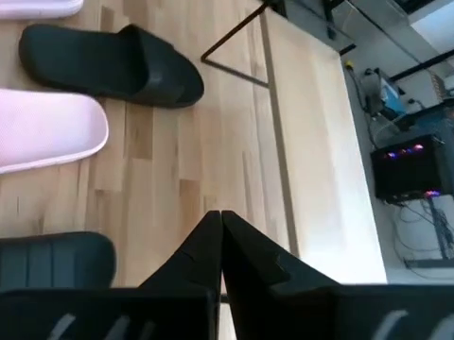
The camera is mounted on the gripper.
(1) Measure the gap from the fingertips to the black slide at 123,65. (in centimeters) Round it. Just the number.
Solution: 36
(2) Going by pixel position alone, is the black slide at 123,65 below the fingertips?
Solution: no
